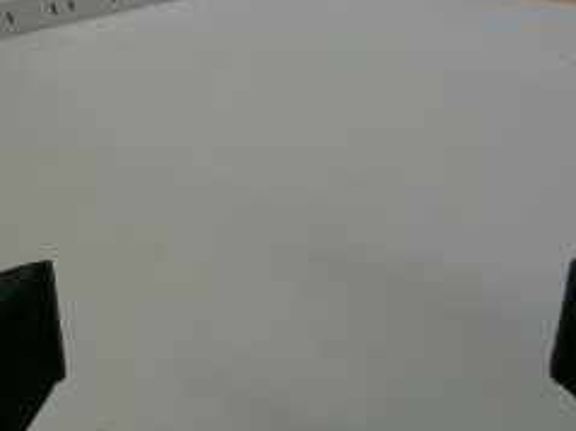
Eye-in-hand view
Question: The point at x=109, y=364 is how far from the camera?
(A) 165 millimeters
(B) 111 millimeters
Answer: A

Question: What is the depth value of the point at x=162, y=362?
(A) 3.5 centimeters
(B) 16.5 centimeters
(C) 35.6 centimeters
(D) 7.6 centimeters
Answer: B

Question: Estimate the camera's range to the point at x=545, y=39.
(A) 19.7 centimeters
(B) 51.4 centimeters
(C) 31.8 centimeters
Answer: C

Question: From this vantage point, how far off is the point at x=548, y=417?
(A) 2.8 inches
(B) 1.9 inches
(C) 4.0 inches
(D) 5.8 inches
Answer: D

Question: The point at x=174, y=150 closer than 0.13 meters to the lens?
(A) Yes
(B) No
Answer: B

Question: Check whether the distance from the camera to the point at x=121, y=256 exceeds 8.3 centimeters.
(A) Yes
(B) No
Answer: A

